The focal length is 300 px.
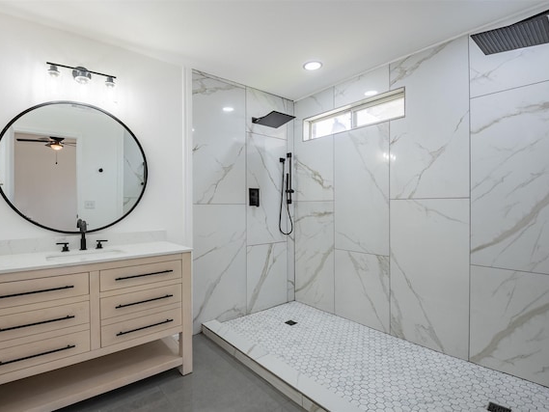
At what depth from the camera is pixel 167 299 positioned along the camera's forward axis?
206 centimetres

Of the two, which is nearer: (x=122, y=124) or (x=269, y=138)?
(x=122, y=124)

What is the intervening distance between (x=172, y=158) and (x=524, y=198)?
2.69m

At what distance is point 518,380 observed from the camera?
202 cm

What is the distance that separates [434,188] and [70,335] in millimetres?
2727

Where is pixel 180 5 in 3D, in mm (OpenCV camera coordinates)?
(-602, -1287, 1891)

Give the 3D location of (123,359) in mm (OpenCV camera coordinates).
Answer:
(-1077, 1096, 2099)

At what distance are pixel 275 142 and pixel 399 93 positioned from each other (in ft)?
4.59

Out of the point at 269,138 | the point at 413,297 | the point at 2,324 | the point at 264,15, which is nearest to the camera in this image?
the point at 2,324

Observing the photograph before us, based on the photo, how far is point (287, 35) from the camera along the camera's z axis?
2253 millimetres

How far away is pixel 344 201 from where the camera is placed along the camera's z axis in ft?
10.1

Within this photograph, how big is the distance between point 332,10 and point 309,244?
7.54 ft

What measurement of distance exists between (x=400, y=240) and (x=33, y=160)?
2931 mm

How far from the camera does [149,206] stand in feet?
8.28

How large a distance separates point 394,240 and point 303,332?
3.89 feet

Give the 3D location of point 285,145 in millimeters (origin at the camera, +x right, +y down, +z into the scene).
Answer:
(126, -737, 3604)

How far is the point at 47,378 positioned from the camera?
186cm

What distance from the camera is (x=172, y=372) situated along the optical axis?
2181 mm

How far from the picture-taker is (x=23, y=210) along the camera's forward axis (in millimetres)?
1987

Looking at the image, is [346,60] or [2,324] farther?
[346,60]

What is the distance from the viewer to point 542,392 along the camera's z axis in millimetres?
1907

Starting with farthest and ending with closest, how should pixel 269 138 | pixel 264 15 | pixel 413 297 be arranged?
1. pixel 269 138
2. pixel 413 297
3. pixel 264 15

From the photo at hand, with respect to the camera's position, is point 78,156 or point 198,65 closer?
point 78,156
